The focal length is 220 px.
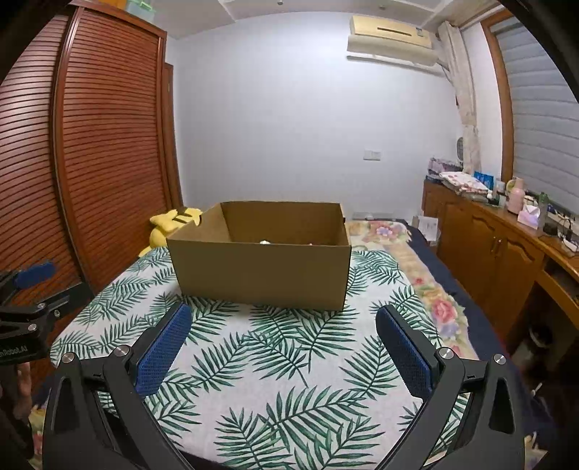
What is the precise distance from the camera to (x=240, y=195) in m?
2.19

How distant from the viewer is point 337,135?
183.9cm

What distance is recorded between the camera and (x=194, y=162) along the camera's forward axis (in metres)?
2.09

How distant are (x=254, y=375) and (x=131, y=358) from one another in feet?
0.74

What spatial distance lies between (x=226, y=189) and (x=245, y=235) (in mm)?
1746

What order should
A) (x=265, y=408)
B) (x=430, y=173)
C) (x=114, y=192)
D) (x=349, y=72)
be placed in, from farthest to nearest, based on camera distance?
(x=430, y=173)
(x=349, y=72)
(x=114, y=192)
(x=265, y=408)

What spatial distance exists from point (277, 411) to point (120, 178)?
1076 mm

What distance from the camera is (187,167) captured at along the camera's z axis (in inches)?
83.43

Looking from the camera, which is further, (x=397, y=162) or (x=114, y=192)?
(x=397, y=162)

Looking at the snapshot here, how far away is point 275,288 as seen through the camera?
1.150ft

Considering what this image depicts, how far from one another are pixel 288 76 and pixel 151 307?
2.09m

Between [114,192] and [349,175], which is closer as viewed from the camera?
[114,192]

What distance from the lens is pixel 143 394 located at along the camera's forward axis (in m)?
0.06

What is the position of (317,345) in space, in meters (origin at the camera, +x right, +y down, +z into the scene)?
(0.048, 0.150, 0.291)

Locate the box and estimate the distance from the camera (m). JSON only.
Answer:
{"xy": [264, 271], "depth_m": 0.339}

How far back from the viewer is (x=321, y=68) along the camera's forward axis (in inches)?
62.06

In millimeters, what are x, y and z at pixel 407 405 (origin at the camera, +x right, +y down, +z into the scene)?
(147, 197, 179)

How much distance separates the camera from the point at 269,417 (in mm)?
190
